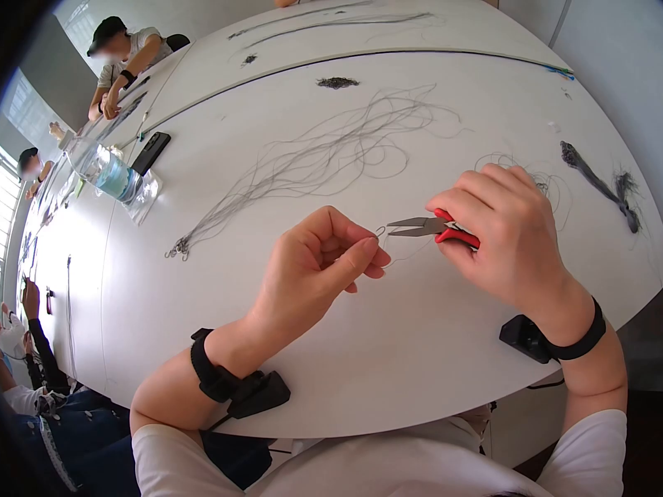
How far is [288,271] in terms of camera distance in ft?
0.585

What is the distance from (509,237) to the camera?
0.128 m

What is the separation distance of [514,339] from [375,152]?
0.276 meters

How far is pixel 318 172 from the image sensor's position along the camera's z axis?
315 millimetres

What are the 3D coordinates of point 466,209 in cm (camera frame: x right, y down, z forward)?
(9.0, -2.7, 15.1)

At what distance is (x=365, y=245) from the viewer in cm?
19.2

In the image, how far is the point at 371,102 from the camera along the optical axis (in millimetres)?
345

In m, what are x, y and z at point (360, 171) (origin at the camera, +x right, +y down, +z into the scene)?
(0.035, -0.097, 0.307)

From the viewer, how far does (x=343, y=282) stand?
0.595ft

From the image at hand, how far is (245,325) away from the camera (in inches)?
7.26

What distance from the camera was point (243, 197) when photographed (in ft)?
1.064

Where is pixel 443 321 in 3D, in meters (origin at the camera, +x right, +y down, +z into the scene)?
(0.111, 0.074, 0.230)

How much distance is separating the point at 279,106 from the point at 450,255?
0.361 m

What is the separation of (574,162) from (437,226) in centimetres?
35.0

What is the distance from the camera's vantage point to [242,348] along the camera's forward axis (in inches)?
7.09

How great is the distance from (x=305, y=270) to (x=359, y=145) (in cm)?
21.2

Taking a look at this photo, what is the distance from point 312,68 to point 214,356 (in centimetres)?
48.6

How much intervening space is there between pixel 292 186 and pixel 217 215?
0.370 feet
